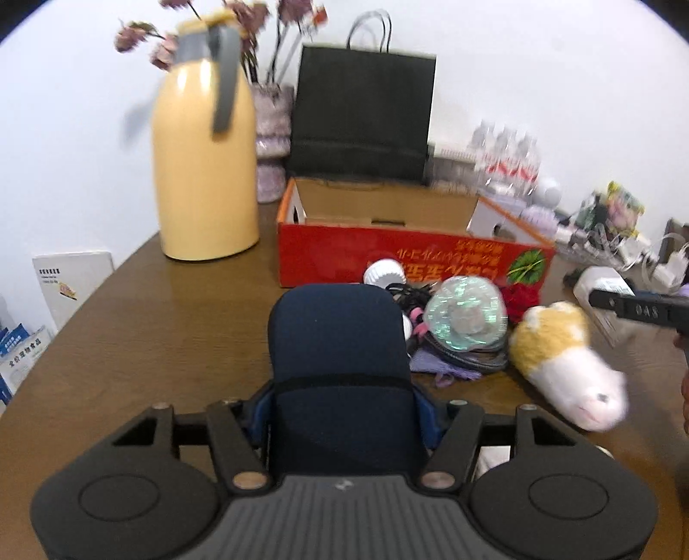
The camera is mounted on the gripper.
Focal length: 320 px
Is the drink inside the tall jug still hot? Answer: I can't tell from a photo whether the jug holds anything or how hot it is.
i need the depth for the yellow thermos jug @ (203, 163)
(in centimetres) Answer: 30.4 centimetres
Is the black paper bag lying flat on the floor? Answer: No, it is standing upright on the table.
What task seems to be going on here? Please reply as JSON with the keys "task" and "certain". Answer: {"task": "the gripper seems to be holding or picking up a dark navy object at a cluttered table", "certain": false}
